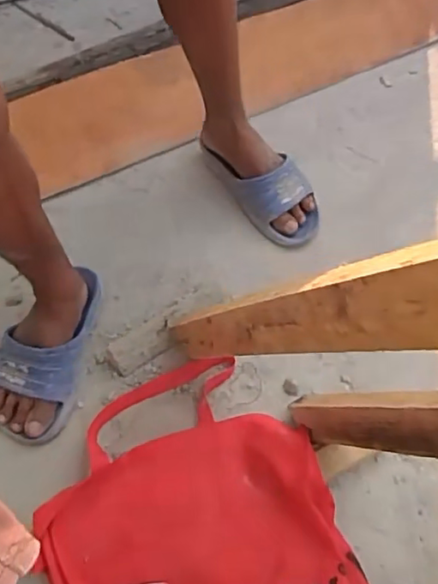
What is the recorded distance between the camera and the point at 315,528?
0.700 m

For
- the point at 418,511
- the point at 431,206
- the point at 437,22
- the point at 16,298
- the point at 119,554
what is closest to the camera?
the point at 119,554

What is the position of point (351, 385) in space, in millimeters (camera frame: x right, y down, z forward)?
(183, 131, 828)

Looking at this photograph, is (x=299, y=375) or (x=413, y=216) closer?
(x=299, y=375)

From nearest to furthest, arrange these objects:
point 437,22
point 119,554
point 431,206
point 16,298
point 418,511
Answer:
1. point 119,554
2. point 418,511
3. point 16,298
4. point 431,206
5. point 437,22

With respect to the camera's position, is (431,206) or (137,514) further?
(431,206)

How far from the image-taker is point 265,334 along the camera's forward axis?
54.9 cm

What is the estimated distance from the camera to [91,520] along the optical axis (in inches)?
26.94

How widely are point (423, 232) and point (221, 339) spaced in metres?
0.508

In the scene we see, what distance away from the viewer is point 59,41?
1.205 m

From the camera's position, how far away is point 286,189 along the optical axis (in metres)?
0.941

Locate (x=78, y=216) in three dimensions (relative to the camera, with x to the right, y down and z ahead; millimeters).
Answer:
(-230, -122, 942)

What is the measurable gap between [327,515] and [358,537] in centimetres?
6.0

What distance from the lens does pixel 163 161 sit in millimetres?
1010

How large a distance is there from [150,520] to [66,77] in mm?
776

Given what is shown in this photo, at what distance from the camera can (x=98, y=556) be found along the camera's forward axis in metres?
0.655

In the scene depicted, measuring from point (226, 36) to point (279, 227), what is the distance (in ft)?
1.011

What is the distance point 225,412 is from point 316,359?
15.8cm

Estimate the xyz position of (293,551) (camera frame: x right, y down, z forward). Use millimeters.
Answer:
(86, 305, 686)

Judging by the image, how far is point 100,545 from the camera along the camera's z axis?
66.5 centimetres

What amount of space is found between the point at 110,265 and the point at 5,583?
629 mm

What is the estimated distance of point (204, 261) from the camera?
907 millimetres

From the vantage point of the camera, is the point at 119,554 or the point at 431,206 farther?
the point at 431,206
